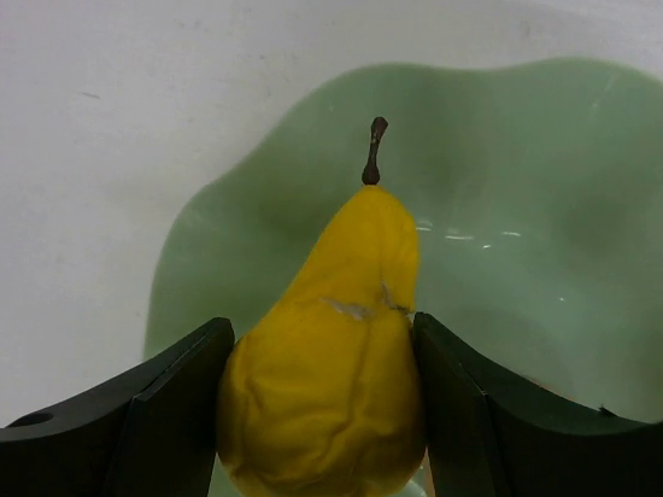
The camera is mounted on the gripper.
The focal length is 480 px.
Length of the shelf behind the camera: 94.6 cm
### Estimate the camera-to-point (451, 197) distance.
Around 18.2 cm.

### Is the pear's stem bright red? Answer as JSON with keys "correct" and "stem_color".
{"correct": false, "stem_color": "dark brown"}

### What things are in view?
Yellow pear, green dish, black gripper fingers, white surface

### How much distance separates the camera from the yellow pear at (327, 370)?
It's about 11.0 cm away.

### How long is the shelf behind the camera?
The shelf behind the camera is 94.6 cm long.

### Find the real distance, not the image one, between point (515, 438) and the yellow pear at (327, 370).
Approximately 5.6 cm.

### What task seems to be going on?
A gripper seems to be picking up a pear from a dish or placing it there.

